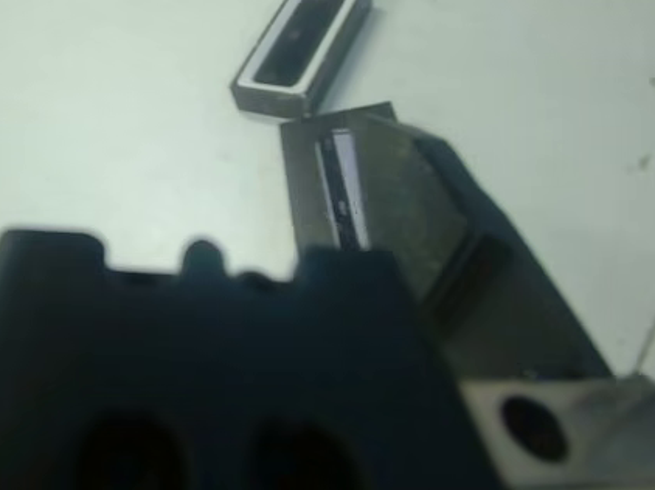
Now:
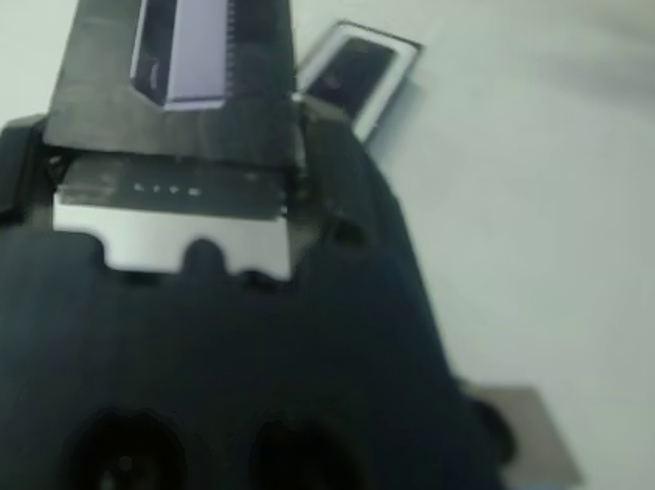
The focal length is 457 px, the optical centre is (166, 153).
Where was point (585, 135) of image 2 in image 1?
[537, 6]
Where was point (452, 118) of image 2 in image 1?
[410, 29]
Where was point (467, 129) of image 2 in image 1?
[423, 35]
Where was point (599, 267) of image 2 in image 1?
[535, 118]
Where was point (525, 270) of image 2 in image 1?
[464, 137]
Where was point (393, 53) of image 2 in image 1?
out of view
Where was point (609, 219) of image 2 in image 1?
[550, 75]
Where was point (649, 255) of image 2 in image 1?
[588, 95]
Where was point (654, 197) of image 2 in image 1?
[600, 43]
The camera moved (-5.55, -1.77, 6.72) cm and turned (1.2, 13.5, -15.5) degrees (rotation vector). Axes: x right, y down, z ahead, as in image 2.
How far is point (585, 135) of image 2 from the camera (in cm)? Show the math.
Same point in image 1: (537, 6)
Lens distortion: small
Corrected for the turn = (537, 6) rotated by (-1.2, -13.5, 15.5) degrees = (404, 112)
Shift in x = 404 - 585 = -181 px
Pixels from centre = 404 - 166 = 238 px
Depth = (focal length × move right - pixels from centre × move ahead) / shift = (457 × (-5.55) - 238 × 6.72) / (-181) = (-2536.35 - 1599.36) / (-181) = -4135.71 / (-181) = 22.8 cm
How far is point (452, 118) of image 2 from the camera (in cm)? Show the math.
Same point in image 1: (410, 29)
Lens distortion: small
Corrected for the turn = (410, 29) rotated by (-1.2, -13.5, 15.5) degrees = (305, 99)
Shift in x = 305 - 452 = -147 px
Pixels from centre = 305 - 166 = 139 px
Depth = (focal length × move right - pixels from centre × move ahead) / shift = (457 × (-5.55) - 139 × 6.72) / (-147) = (-2536.35 - 934.08) / (-147) = -3470.43 / (-147) = 23.6 cm
